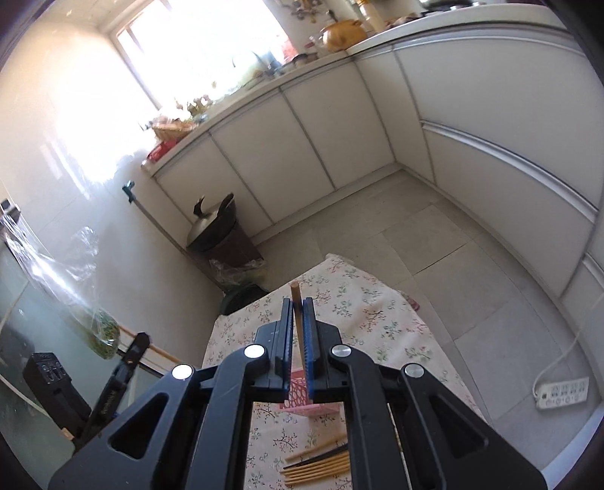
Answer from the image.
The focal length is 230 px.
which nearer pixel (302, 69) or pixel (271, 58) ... pixel (302, 69)
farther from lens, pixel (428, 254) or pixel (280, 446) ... pixel (428, 254)
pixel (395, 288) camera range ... 79.0 cm
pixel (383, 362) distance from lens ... 38.9 cm
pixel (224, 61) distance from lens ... 118.2 cm
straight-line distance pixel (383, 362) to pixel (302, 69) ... 117.8 cm
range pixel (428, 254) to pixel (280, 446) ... 80.6 cm
